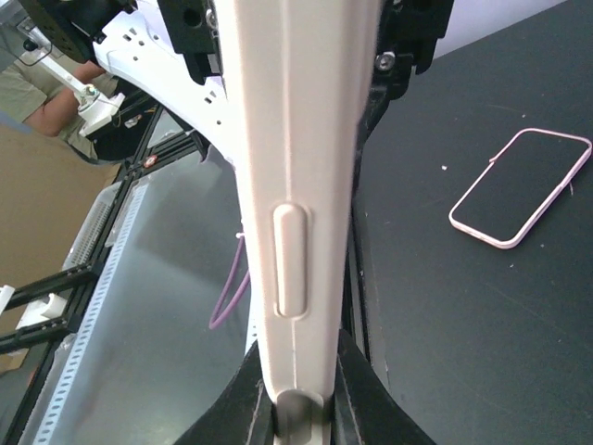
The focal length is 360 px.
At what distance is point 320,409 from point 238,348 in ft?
1.33

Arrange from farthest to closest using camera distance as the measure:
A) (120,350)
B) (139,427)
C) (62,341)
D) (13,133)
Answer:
1. (13,133)
2. (62,341)
3. (120,350)
4. (139,427)

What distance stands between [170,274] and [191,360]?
6.96 inches

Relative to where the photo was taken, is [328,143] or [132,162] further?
[132,162]

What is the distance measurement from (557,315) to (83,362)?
0.65 m

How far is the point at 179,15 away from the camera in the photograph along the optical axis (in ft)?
0.46

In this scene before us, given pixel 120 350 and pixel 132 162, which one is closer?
pixel 120 350

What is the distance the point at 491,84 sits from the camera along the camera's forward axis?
50.2cm

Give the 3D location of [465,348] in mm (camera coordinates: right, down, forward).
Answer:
(158, 114, 328)

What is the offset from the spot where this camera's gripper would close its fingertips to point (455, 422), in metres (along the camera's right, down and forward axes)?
(0.133, 0.132, 0.204)

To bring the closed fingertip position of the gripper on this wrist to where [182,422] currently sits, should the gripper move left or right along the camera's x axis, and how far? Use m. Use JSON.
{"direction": "left", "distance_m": 0.134}

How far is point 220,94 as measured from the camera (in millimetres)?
400

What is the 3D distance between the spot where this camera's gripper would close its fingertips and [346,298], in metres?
0.33

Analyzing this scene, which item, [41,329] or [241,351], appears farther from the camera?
[41,329]

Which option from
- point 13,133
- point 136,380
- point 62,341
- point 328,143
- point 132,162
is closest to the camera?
point 328,143

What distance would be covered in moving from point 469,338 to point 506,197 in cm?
15.7

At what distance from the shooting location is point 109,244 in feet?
2.56

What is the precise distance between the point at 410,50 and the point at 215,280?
46.6 cm

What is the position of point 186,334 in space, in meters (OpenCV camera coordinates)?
(-0.150, 0.156, 0.510)

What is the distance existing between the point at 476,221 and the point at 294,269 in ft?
1.26

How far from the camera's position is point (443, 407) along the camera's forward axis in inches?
12.19

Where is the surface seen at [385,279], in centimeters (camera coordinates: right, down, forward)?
(10.5, 6.3, 40.9)

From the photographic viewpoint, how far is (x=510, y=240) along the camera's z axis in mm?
354

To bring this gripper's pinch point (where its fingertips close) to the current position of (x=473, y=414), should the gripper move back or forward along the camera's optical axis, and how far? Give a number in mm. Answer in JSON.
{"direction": "forward", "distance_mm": 201}

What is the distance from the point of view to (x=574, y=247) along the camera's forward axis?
0.33 metres

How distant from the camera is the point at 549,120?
0.42 metres

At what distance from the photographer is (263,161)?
4.5cm
